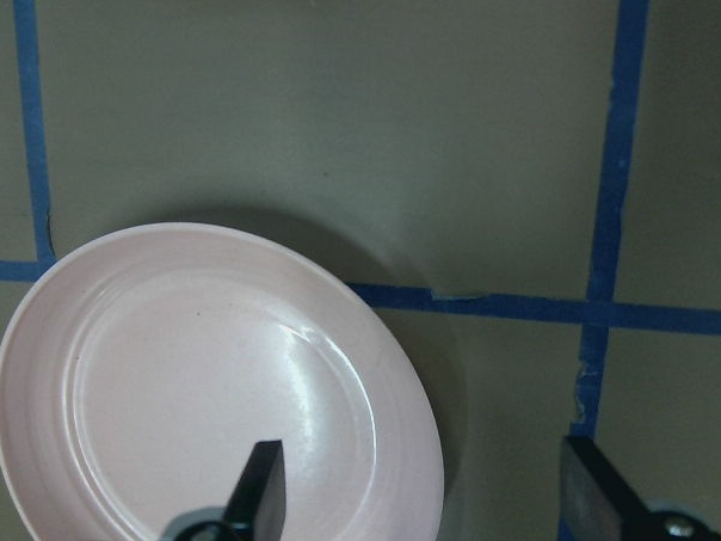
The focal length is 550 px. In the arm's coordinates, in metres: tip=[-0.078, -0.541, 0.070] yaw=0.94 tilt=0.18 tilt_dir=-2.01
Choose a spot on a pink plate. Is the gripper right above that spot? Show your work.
Pink plate: at (176, 345)
Going straight down, the gripper lands at: (437, 372)
Gap right in the picture: about -0.117 m
Gap up in the picture: about 0.009 m
Picture right, in the arm's axes = (cos(yaw), sin(yaw)) = (cos(0.94), sin(0.94)) = (0.590, 0.808)
Picture up, in the arm's axes = (-sin(yaw), cos(yaw)) = (-0.808, 0.590)
Move = gap right * picture right + gap up * picture up = -0.117 * (0.590, 0.808) + 0.009 * (-0.808, 0.590) = (-0.076, -0.089) m
Goal = tip + move = (-0.078, -0.541) + (-0.076, -0.089) = (-0.154, -0.630) m
Length of the move = sqrt((-0.076)^2 + (-0.089)^2) = 0.117 m
Lined up (within 0.02 m)? 0.117 >= 0.02, so no
